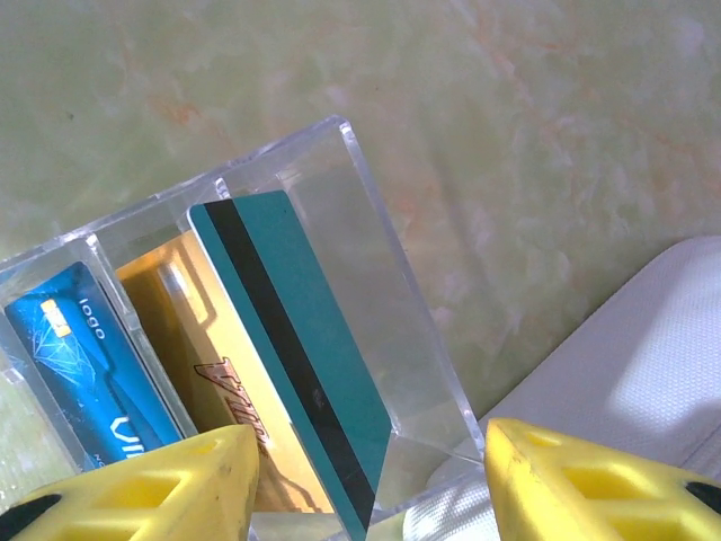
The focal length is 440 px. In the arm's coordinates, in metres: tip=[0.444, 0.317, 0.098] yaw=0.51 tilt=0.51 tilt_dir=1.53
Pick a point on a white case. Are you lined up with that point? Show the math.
White case: pixel (631, 384)
Going straight down, the gripper lands at: (344, 407)
Gap right in the picture ~ 0.105 m
Gap up in the picture ~ -0.006 m (as if seen from straight overhead; perspective puts the point's pixel above the landing spot)
Picture right, in the arm's axes = (cos(yaw), sin(yaw)) = (cos(0.51), sin(0.51)) = (0.873, 0.488)
Picture up, in the arm's axes = (-sin(yaw), cos(yaw)) = (-0.488, 0.873)
Move = gap right * picture right + gap up * picture up = 0.105 * (0.873, 0.488) + (-0.006) * (-0.488, 0.873) = (0.095, 0.046) m
Target = tip + move = (0.444, 0.317) + (0.095, 0.046) = (0.539, 0.363) m
Distance to move = sqrt(0.095**2 + 0.046**2) = 0.106 m
Lined up (within 0.02 m)? 0.106 >= 0.02, so no
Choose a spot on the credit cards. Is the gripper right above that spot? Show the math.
Credit cards: pixel (193, 373)
Going straight down, the gripper lands at: (344, 407)
Gap right in the picture ~ -0.039 m
Gap up in the picture ~ 0.009 m
Picture right, in the arm's axes = (cos(yaw), sin(yaw)) = (cos(0.51), sin(0.51)) = (0.873, 0.488)
Picture up, in the arm's axes = (-sin(yaw), cos(yaw)) = (-0.488, 0.873)
Move = gap right * picture right + gap up * picture up = -0.039 * (0.873, 0.488) + 0.009 * (-0.488, 0.873) = (-0.038, -0.011) m
Target = tip + move = (0.444, 0.317) + (-0.038, -0.011) = (0.406, 0.306) m
Distance to move = sqrt((-0.038)**2 + (-0.011)**2) = 0.040 m
Lined up (within 0.02 m)? 0.040 >= 0.02, so no
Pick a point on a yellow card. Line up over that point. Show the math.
Yellow card: pixel (159, 327)
Going straight down, the gripper lands at: (344, 407)
Gap right in the picture ~ -0.048 m
Gap up in the picture ~ 0.022 m
Picture right, in the arm's axes = (cos(yaw), sin(yaw)) = (cos(0.51), sin(0.51)) = (0.873, 0.488)
Picture up, in the arm's axes = (-sin(yaw), cos(yaw)) = (-0.488, 0.873)
Move = gap right * picture right + gap up * picture up = -0.048 * (0.873, 0.488) + 0.022 * (-0.488, 0.873) = (-0.053, -0.004) m
Target = tip + move = (0.444, 0.317) + (-0.053, -0.004) = (0.391, 0.313) m
Distance to move = sqrt((-0.053)**2 + (-0.004)**2) = 0.053 m
Lined up before the move (within 0.02 m)? 0.053 >= 0.02, so no
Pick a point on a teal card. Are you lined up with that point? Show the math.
Teal card: pixel (310, 327)
Going straight down, the gripper lands at: (344, 407)
Gap right in the picture ~ -0.008 m
Gap up in the picture ~ 0.022 m
Picture right, in the arm's axes = (cos(yaw), sin(yaw)) = (cos(0.51), sin(0.51)) = (0.873, 0.488)
Picture up, in the arm's axes = (-sin(yaw), cos(yaw)) = (-0.488, 0.873)
Move = gap right * picture right + gap up * picture up = -0.008 * (0.873, 0.488) + 0.022 * (-0.488, 0.873) = (-0.018, 0.015) m
Target = tip + move = (0.444, 0.317) + (-0.018, 0.015) = (0.426, 0.332) m
Distance to move = sqrt((-0.018)**2 + 0.015**2) = 0.023 m
Lined up (within 0.02 m)? 0.023 >= 0.02, so no
